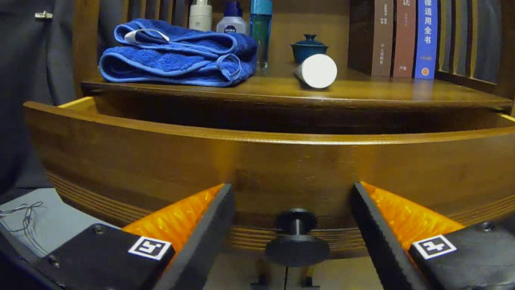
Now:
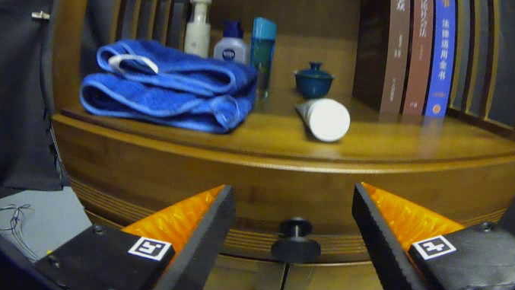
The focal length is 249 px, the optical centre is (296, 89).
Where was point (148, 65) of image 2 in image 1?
[160, 36]
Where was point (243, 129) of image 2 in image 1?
[245, 84]
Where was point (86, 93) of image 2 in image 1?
[105, 64]
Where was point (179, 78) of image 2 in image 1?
[188, 45]
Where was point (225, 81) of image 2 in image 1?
[228, 45]
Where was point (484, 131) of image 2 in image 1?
[471, 88]
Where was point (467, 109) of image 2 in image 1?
[454, 70]
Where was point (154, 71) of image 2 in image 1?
[165, 41]
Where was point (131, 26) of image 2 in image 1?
[139, 10]
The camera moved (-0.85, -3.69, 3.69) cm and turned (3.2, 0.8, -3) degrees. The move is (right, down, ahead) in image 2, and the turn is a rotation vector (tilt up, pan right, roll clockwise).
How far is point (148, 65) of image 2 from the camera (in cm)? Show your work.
Same point in image 1: (160, 36)
Lens distortion: too large to triangulate
Depth by eye ≈ 21.9 cm
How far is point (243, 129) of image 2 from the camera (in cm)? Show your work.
Same point in image 1: (245, 84)
Lens distortion: too large to triangulate
Depth by eye ≈ 23.0 cm
